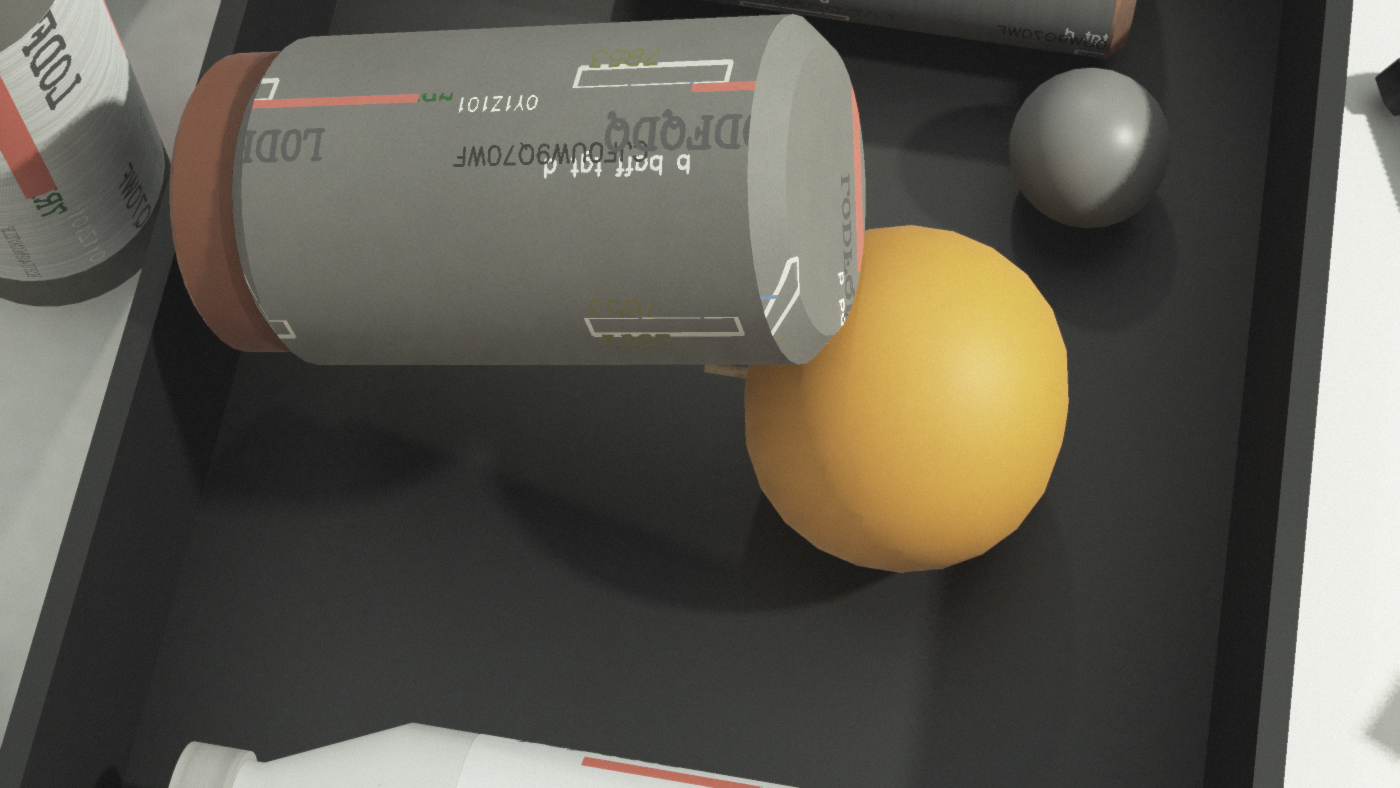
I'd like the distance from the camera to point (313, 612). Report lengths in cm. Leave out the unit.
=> 61.6
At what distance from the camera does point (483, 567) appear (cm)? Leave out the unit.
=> 62.0
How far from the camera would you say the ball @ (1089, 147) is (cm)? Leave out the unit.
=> 62.2
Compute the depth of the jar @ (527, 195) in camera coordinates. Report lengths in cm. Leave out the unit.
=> 51.8
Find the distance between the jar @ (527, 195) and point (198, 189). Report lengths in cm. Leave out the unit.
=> 7.7
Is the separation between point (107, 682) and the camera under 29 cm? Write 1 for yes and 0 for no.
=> 0
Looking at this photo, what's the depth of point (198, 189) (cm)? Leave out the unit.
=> 54.5
